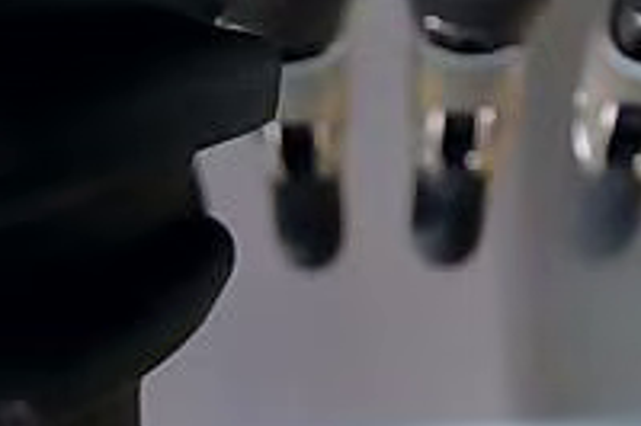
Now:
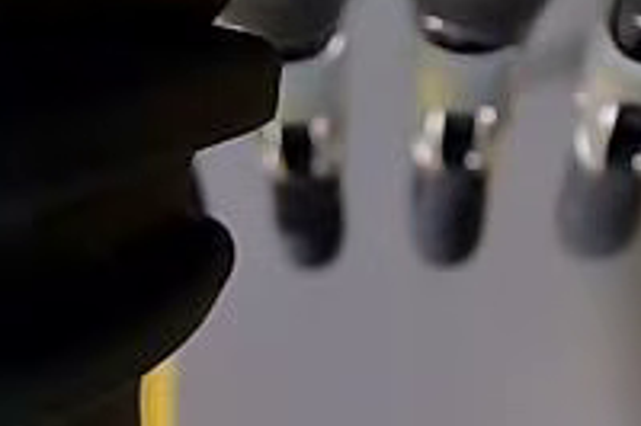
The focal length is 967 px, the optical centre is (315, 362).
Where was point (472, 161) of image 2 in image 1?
on the gripper
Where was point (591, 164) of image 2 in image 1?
on the gripper
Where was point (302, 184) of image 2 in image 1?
on the gripper
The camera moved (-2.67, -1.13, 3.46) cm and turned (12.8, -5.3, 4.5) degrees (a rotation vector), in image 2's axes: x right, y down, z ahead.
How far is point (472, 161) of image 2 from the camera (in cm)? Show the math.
In image 1: it moves with the camera, so can't triangulate
Depth by eye ≈ 17.8 cm
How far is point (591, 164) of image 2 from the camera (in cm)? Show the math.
In image 1: it moves with the camera, so can't triangulate
Depth by eye ≈ 17.5 cm
